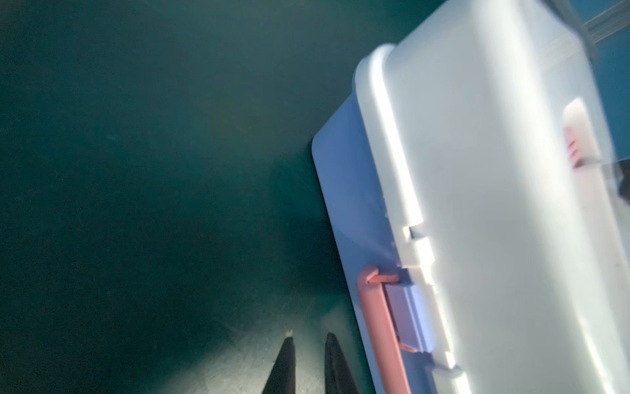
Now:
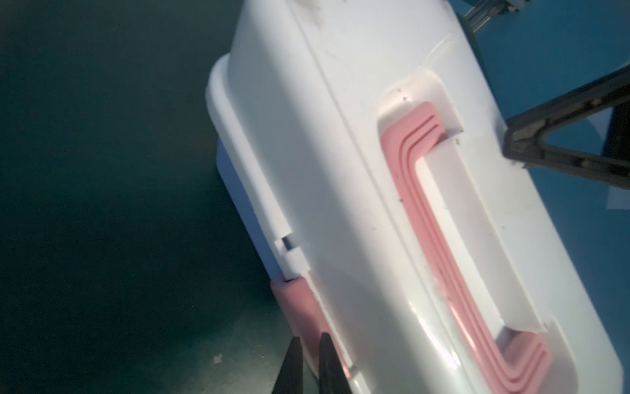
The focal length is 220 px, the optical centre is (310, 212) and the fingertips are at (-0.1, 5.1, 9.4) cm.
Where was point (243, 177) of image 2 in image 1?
[381, 161]
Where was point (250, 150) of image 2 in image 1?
[397, 138]
